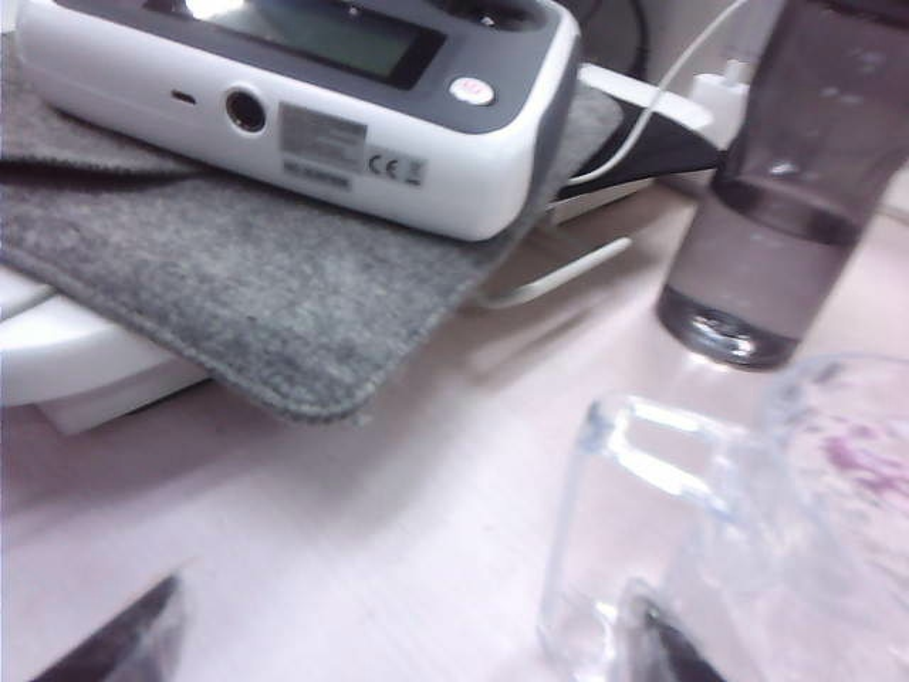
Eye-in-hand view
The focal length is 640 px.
What's the along-axis gap between the gripper tips and the white remote controller @ (327, 100)? Reply in plain English. About 13 centimeters, forward only.
How big is the sideways gap from the hand to the white remote controller @ (327, 100), and which way? Reply in plain English. About 3 centimeters to the left, I think.
